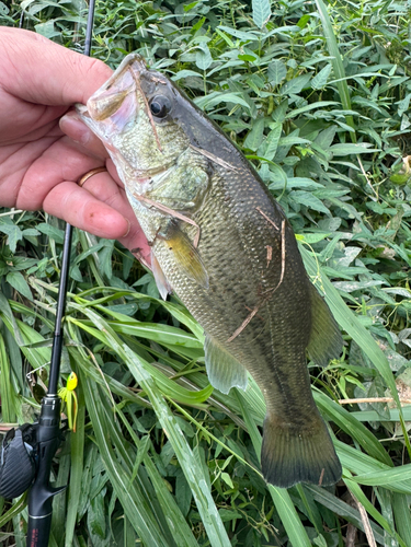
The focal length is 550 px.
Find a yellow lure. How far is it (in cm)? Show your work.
Location: (70, 399)
Edge pixels: (71, 372), (75, 432)
Size in pixels = sqrt((75 - 71)^2 + (432 - 372)^2) = 60 px
Actual size ≈ 4.8 cm
Depth = focal length * actual size / size in pixels = 550 * 4.8 / 60 = 44.0 cm
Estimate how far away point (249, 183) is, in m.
0.35
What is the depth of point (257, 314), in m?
0.35
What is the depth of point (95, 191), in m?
0.46
